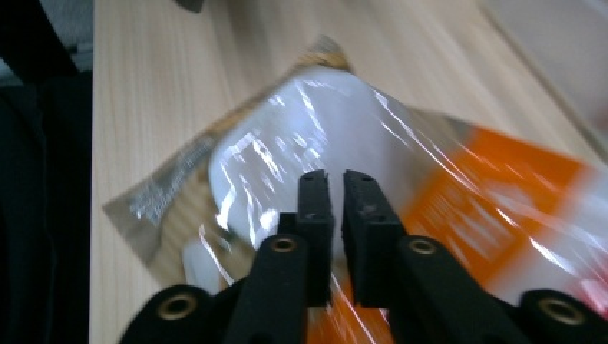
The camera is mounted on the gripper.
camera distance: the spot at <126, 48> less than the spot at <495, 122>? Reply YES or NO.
NO
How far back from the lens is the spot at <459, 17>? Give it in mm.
212 mm
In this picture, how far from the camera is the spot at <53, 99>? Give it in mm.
262 mm
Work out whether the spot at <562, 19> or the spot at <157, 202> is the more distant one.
The spot at <562, 19>
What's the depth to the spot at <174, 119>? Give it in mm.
185 mm
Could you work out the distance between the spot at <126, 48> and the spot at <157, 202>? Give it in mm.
120 mm
